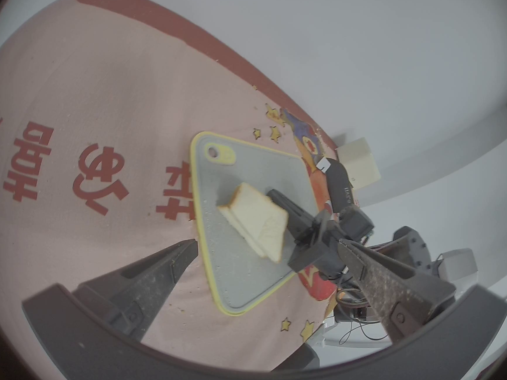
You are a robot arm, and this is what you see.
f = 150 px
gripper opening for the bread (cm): 5.1
